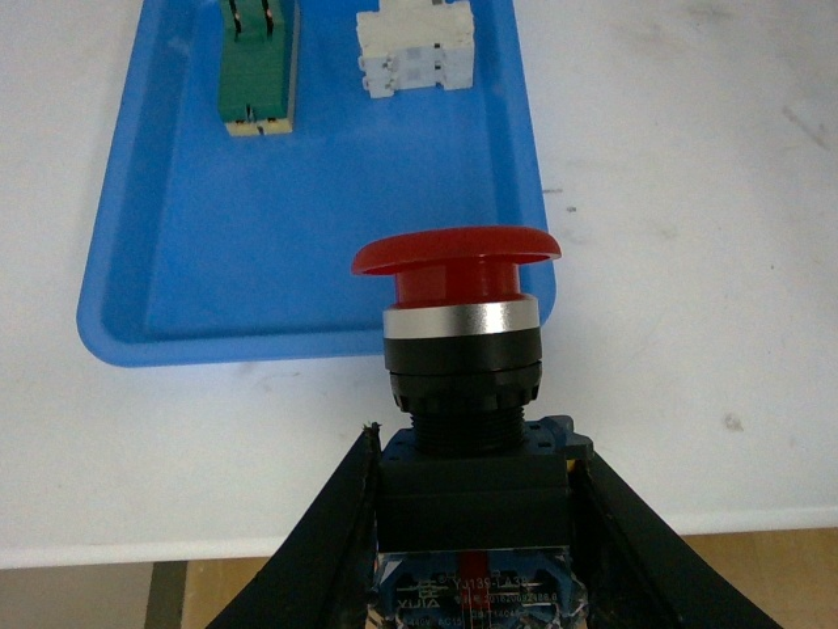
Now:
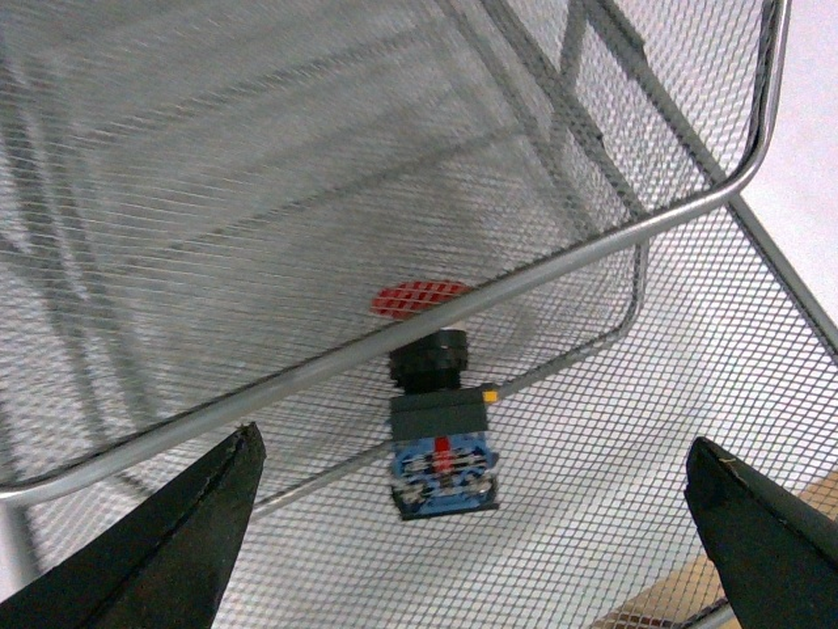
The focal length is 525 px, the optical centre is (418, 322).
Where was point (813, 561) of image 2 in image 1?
on the gripper
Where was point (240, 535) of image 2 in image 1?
on the gripper
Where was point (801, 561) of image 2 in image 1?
on the gripper
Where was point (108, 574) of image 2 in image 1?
on the gripper
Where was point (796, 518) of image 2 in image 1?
on the gripper
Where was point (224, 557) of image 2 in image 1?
on the gripper
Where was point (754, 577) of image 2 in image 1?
on the gripper
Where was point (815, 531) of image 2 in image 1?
on the gripper
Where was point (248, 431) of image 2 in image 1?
on the gripper
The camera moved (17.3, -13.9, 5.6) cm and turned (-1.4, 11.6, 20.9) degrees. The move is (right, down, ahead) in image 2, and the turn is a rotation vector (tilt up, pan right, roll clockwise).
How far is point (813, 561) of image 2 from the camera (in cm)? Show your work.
Same point in image 1: it moves with the camera, so can't triangulate
Depth ≈ 7.2 cm
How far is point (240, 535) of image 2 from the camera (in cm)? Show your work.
Same point in image 1: it moves with the camera, so can't triangulate
Depth ≈ 9.2 cm
